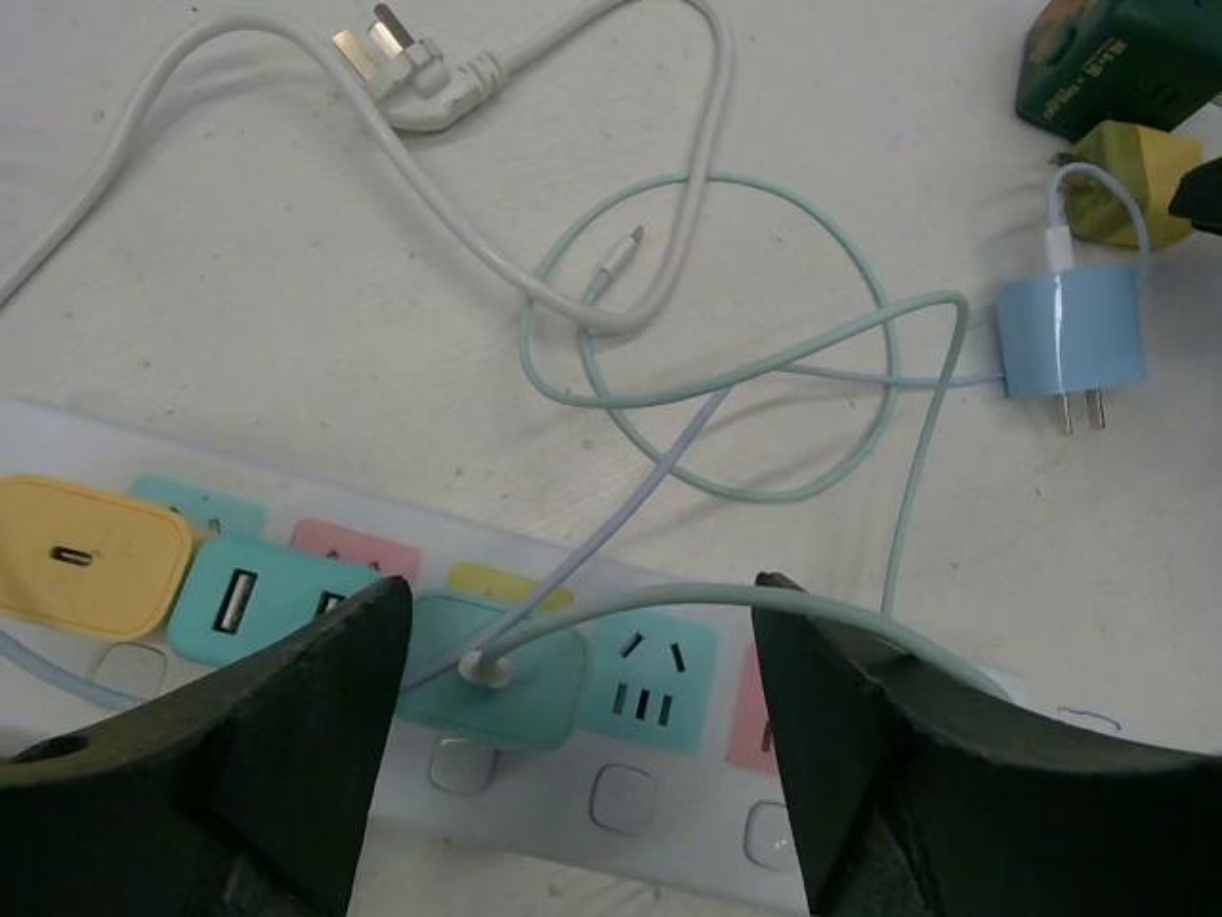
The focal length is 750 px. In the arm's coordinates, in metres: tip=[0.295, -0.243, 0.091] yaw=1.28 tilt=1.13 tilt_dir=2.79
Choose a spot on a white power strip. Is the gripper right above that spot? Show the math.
White power strip: at (694, 822)
Where the gripper would land: (555, 620)
Gap right in the picture ≈ 0.033 m
Gap up in the picture ≈ -0.052 m
Picture right, in the arm's axes = (cos(yaw), sin(yaw)) = (cos(1.28), sin(1.28)) = (0.287, 0.958)
Picture up, in the arm's axes = (-sin(yaw), cos(yaw)) = (-0.958, 0.287)
Move = gap right × picture right + gap up × picture up = 0.033 × (0.287, 0.958) + (-0.052) × (-0.958, 0.287) = (0.059, 0.017) m
New position = tip + move = (0.295, -0.243) + (0.059, 0.017) = (0.354, -0.226) m
Distance to move = √(0.059² + 0.017²) = 0.061 m
Lined up (within 0.02 m)? 0.061 ≥ 0.02, so no
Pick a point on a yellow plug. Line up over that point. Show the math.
Yellow plug: at (96, 562)
Where the gripper would land: (555, 620)
Gap right in the picture ≈ -0.097 m
Gap up in the picture ≈ 0.004 m
Picture right, in the arm's axes = (cos(yaw), sin(yaw)) = (cos(1.28), sin(1.28)) = (0.287, 0.958)
Picture up, in the arm's axes = (-sin(yaw), cos(yaw)) = (-0.958, 0.287)
Move = gap right × picture right + gap up × picture up = -0.097 × (0.287, 0.958) + 0.004 × (-0.958, 0.287) = (-0.032, -0.092) m
New position = tip + move = (0.295, -0.243) + (-0.032, -0.092) = (0.263, -0.335) m
Distance to move = √((-0.032)² + (-0.092)²) = 0.097 m
Lined up already (within 0.02 m)? 0.097 ≥ 0.02, so no
